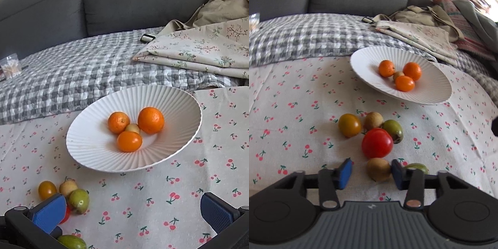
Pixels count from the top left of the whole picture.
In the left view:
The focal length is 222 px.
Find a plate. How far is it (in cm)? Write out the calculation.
Position in the image: (89, 141)
Edges: (69, 153), (199, 104)
Size in the image = √((199 - 69)² + (153 - 104)²) = 139 px
Physical size ≈ 21.2 cm
Distance = focal length · physical size / size in the image = 222 · 21.2 / 139 = 33.9 cm
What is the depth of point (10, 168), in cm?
39.3
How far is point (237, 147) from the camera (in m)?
0.30
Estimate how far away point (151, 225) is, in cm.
24.1
